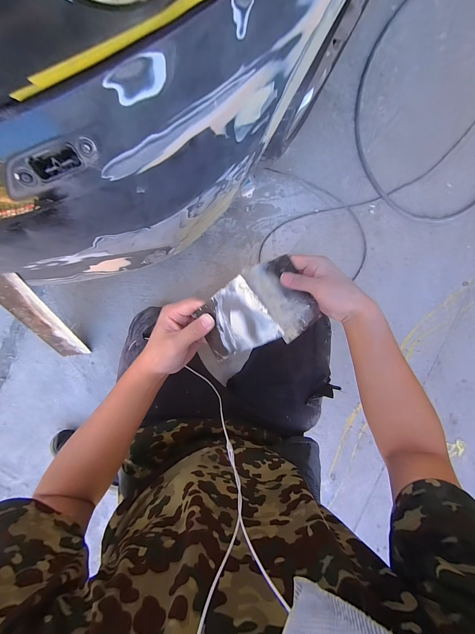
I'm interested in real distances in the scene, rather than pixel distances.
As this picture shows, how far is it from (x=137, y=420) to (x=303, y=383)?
1.140 feet

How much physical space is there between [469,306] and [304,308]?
35.42 inches

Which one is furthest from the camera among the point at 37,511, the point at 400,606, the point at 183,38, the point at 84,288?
the point at 84,288

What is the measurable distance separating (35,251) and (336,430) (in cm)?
95.0

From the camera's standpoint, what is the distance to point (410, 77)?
932mm

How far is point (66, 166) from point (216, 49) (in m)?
0.191

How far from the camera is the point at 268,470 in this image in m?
0.396

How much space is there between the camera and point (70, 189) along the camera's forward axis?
27.6 centimetres

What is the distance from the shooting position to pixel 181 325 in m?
0.327

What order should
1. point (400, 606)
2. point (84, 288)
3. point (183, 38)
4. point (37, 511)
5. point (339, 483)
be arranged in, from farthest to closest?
1. point (339, 483)
2. point (84, 288)
3. point (37, 511)
4. point (183, 38)
5. point (400, 606)

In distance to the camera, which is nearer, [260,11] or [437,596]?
[437,596]

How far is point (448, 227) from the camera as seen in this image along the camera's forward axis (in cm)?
92.3

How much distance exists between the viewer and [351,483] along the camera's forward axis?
0.873 m

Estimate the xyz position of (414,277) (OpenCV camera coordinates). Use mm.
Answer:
(625, -135, 899)

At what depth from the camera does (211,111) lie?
0.952 feet

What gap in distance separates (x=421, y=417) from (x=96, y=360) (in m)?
0.822

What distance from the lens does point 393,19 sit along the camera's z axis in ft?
3.002

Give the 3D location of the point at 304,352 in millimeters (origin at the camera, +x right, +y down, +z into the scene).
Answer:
(154, 84, 574)

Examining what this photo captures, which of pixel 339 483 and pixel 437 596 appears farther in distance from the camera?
pixel 339 483

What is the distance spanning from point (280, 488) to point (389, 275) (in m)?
0.820

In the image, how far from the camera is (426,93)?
93.3 centimetres

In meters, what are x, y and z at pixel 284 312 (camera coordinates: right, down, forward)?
(0.073, -0.006, 0.393)

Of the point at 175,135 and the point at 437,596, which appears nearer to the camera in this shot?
the point at 437,596
